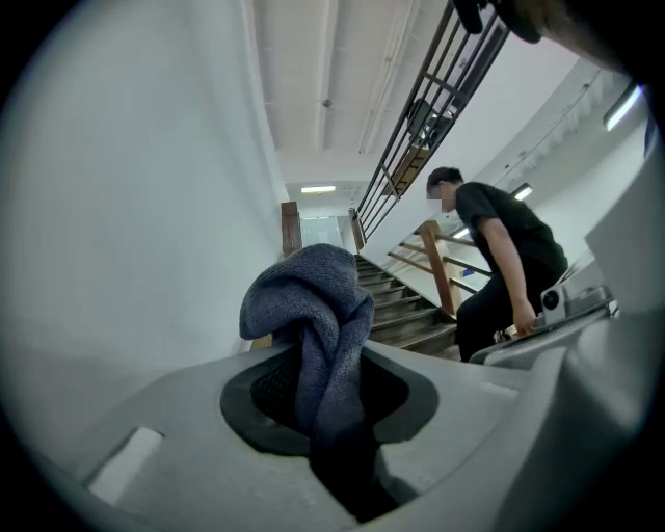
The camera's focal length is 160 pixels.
<question>closer one? the spot at column 421, row 338 / the spot at column 194, row 351
Use a full sentence.</question>
<answer>Between the spot at column 421, row 338 and the spot at column 194, row 351, the one that comes first in depth is the spot at column 194, row 351.</answer>
<question>Find the distance between the spot at column 454, row 227 and the camera. No need to be exact. Use a full sentence.</question>
<answer>The distance between the lens and the spot at column 454, row 227 is 2.2 metres.</answer>
<question>closest to cam between the spot at column 362, row 244 and the spot at column 338, row 242? Use a full sentence.</question>
<answer>Looking at the spot at column 362, row 244 and the spot at column 338, row 242, the camera sits closer to the spot at column 362, row 244.</answer>
<question>I need to know which of the spot at column 329, row 308 and the spot at column 346, row 160 is farther from the camera. Use a full sentence.</question>
<answer>Of the spot at column 329, row 308 and the spot at column 346, row 160, the more distant from the viewpoint is the spot at column 346, row 160.</answer>
